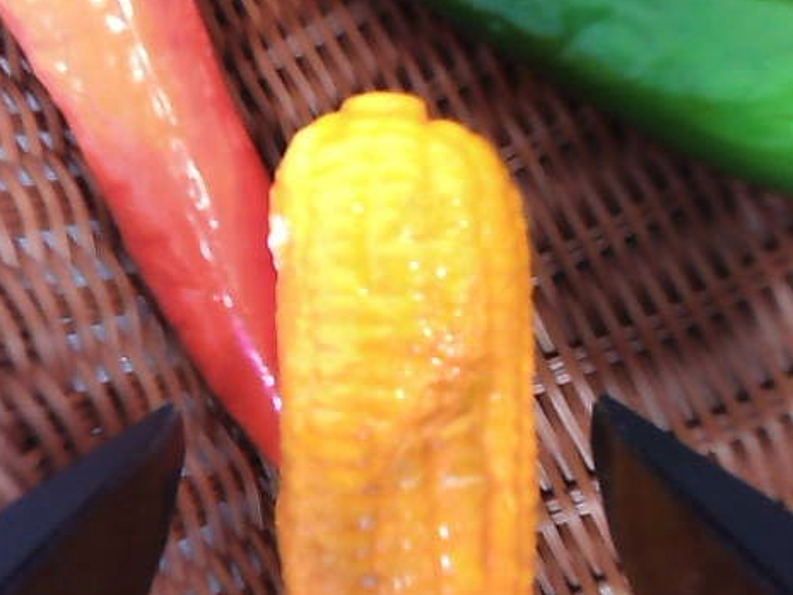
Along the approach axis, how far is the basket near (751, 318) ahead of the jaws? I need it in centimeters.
3.7 centimeters
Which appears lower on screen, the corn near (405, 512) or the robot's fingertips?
the corn near (405, 512)
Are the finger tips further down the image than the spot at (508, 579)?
no
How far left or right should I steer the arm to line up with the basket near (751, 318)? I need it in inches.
right by 2.8 inches
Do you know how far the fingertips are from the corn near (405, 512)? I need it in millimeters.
14 millimeters
